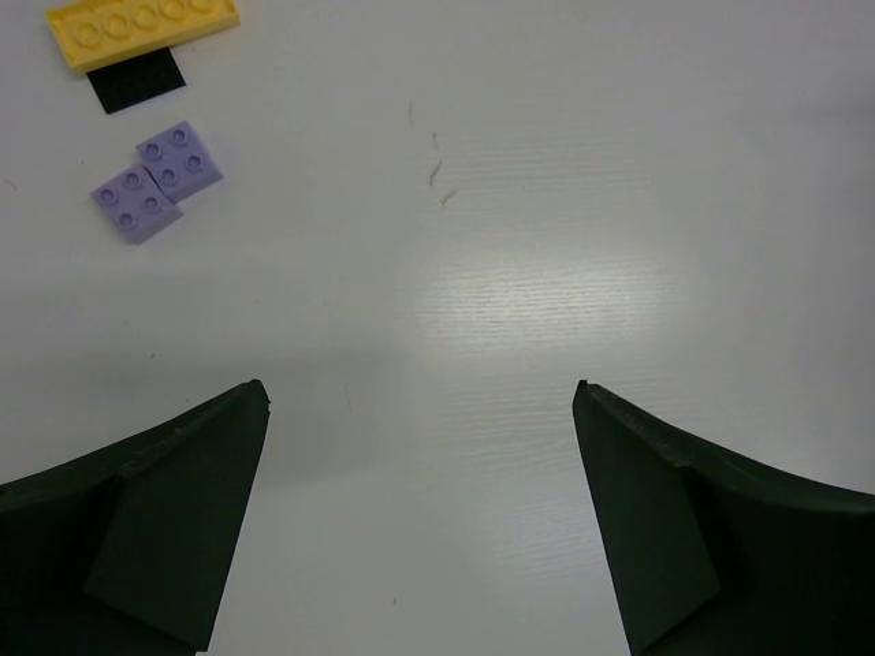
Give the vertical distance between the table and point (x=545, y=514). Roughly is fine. Its height is 0 centimeters.
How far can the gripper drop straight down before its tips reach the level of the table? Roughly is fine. The tips are 19 centimeters up.
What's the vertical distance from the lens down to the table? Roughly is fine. It's 34 centimeters up.
